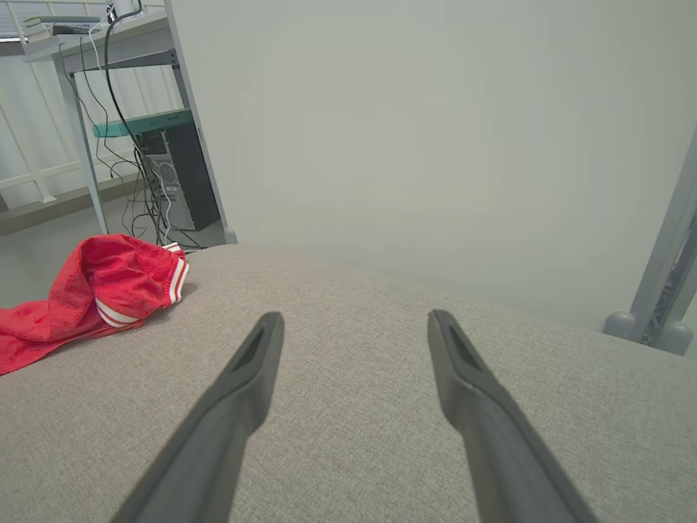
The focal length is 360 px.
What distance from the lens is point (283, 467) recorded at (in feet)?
0.742

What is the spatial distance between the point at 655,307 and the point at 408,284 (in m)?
0.417

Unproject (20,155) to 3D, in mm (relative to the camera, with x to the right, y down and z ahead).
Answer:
(-1884, -609, 2052)

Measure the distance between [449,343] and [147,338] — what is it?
37.7 cm

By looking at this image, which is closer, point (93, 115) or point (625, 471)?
point (625, 471)

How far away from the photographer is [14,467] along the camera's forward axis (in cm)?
25.3

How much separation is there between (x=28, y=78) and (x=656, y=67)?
2820 mm

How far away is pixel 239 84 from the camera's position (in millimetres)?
826

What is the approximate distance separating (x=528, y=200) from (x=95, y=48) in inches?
51.09

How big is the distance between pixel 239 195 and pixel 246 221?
0.073 meters

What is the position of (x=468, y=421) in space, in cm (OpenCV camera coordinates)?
(2.6, 3.5, 7.4)

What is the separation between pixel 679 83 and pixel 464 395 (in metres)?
0.575

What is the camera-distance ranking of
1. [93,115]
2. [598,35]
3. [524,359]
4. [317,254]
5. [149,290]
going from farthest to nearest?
[93,115]
[317,254]
[598,35]
[149,290]
[524,359]

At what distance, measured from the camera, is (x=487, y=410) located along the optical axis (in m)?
0.071

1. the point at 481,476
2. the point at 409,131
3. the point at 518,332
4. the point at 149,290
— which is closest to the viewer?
the point at 481,476

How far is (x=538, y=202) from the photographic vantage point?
579mm

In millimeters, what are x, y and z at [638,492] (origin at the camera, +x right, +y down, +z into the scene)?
(170, 135, 191)

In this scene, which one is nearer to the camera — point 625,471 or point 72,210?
point 625,471

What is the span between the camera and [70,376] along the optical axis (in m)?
0.333

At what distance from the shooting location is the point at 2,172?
1983mm

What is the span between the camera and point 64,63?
1.282 meters

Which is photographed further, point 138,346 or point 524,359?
point 138,346

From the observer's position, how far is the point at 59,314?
36.4 cm
